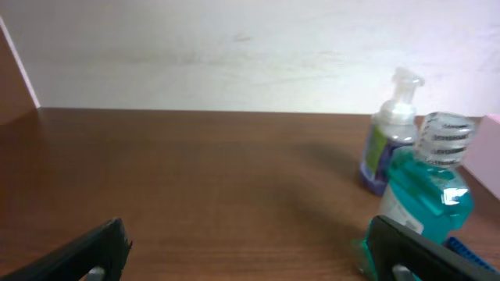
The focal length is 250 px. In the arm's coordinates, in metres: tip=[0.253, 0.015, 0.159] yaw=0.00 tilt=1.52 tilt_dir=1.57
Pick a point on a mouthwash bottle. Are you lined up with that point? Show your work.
Mouthwash bottle: pixel (427, 203)
Going straight down, the gripper lands: below the image
Error right in the image ≈ 0.145 m
Error up in the image ≈ 0.088 m
Image right, in the arm's axes = (cos(yaw), sin(yaw)) = (cos(0.00), sin(0.00)) = (1.000, 0.000)
Image up, in the arm's axes = (-sin(yaw), cos(yaw)) = (0.000, 1.000)
Move = error right × image right + error up × image up = 0.145 × (1.000, 0.000) + 0.088 × (0.000, 1.000) = (0.145, 0.088) m
Target = tip + move = (0.253, 0.015) + (0.145, 0.088) = (0.398, 0.103) m
Length of the move = √(0.145² + 0.088²) = 0.170 m
Lined up (within 0.02 m)? 0.170 ≥ 0.02, so no
